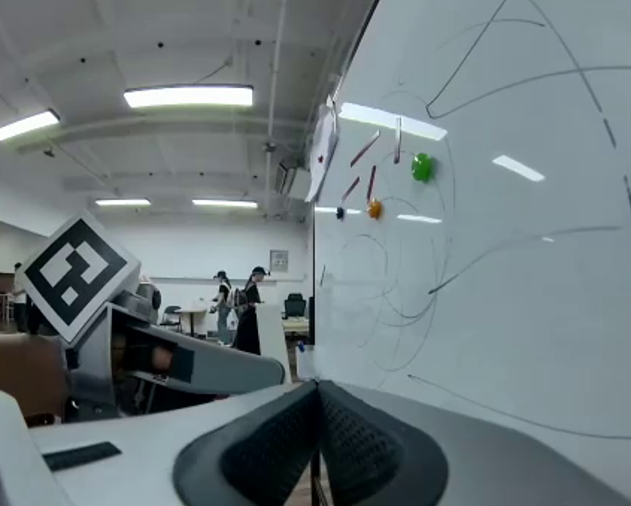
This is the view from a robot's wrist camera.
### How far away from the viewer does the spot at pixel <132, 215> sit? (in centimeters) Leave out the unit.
450.3

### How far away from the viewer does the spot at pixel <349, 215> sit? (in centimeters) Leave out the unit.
46.1

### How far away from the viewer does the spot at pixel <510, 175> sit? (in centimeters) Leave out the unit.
12.7

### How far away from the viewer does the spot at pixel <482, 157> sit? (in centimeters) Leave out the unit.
15.2

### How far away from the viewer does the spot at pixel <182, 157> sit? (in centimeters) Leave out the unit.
334.2

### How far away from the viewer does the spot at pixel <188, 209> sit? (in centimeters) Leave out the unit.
472.6

